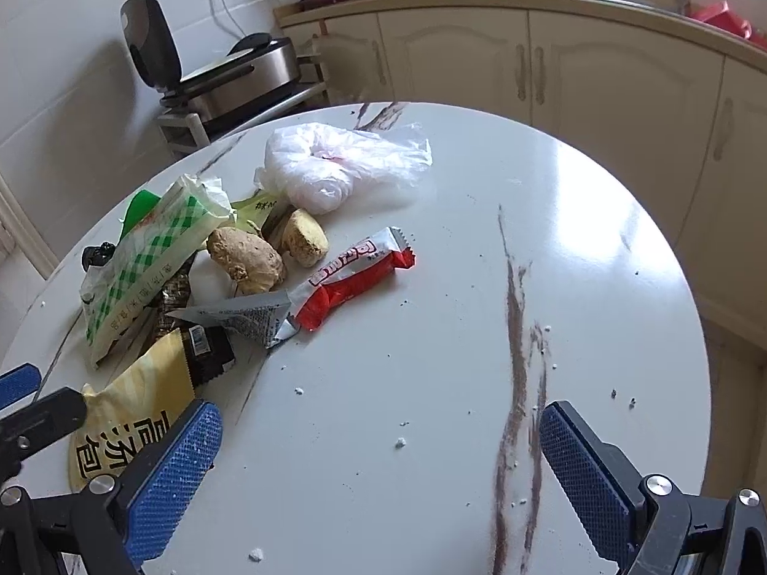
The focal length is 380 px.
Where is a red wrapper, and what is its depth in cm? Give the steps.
Pixel: (376, 257)
Edge pixels: (291, 316), (405, 241)
Apparent size = √((405 − 291)² + (316 − 241)²) = 136 px
Actual size ≈ 6.5 cm
Distance from the camera = focal length × actual size / apparent size = 380 × 6.5 / 136 = 18.2 cm
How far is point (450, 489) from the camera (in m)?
0.11
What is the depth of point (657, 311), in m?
0.13
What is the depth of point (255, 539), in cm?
10.8
